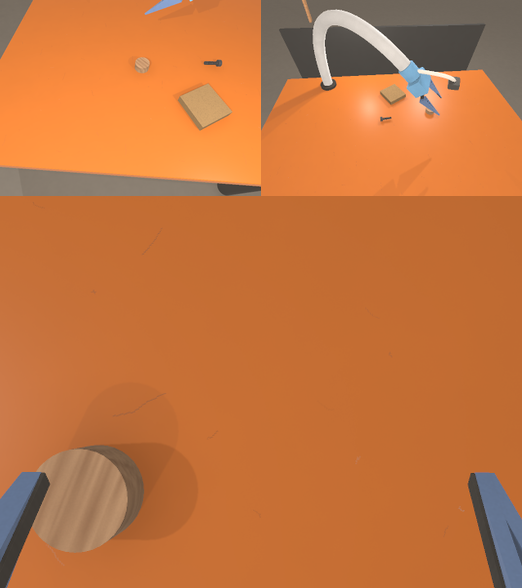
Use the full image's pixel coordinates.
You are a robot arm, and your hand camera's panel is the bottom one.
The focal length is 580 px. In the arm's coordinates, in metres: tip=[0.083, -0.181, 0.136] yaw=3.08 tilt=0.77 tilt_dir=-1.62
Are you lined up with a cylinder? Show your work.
Cylinder: at (88, 497)
Going straight down, the gripper lands at: (291, 436)
Offset right in the image ≈ -0.090 m
Offset up in the image ≈ -0.027 m
Image right, in the arm's axes = (cos(yaw), sin(yaw)) = (cos(3.08), sin(3.08)) = (-0.998, 0.062)
Image up, in the arm's axes = (-sin(yaw), cos(yaw)) = (-0.062, -0.998)
Move = offset right · image right + offset up · image up = -0.090 · (-0.998, 0.062) + (-0.027) · (-0.062, -0.998) = (0.091, 0.021) m
New position = tip + move = (0.083, -0.181) + (0.091, 0.021) = (0.174, -0.160) m
Length of the move = √(0.091² + 0.021²) = 0.093 m
Lined up (within 0.02 m)? 0.093 ≥ 0.02, so no
